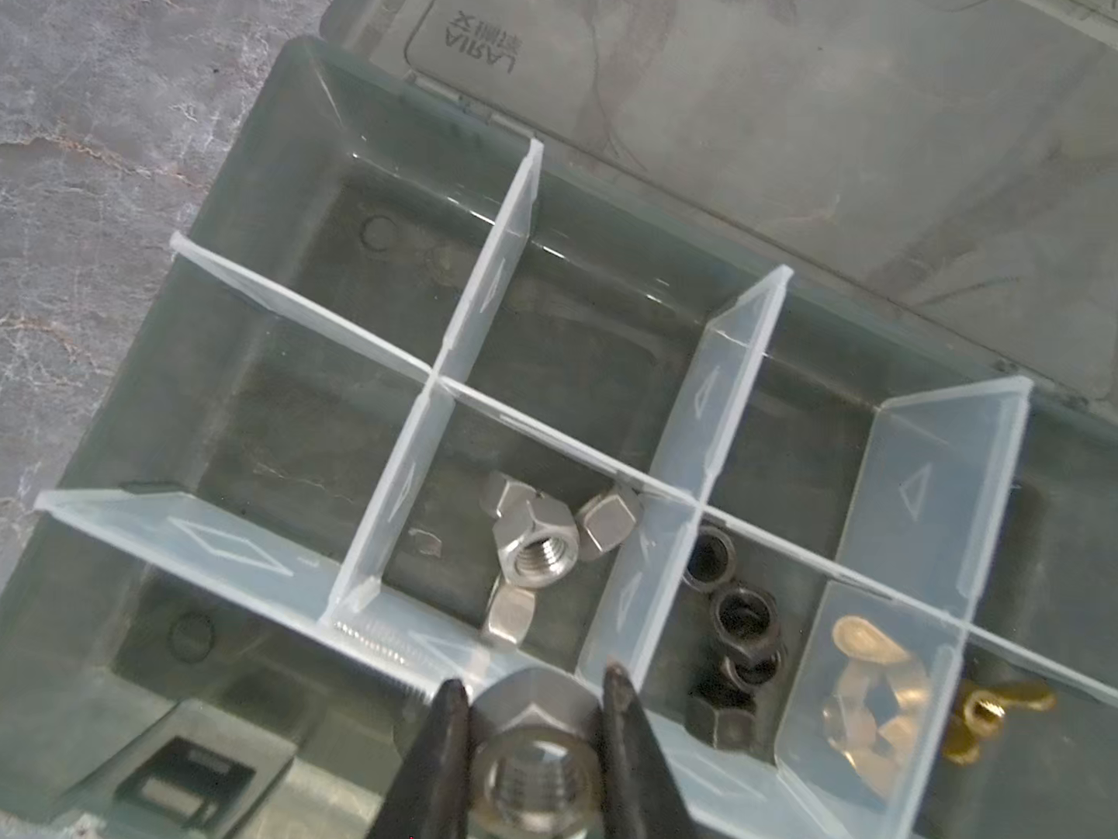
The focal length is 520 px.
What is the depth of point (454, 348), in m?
0.135
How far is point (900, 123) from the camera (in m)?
0.208
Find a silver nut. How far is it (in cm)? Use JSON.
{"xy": [537, 539], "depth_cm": 14.9}
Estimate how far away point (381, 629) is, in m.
0.138
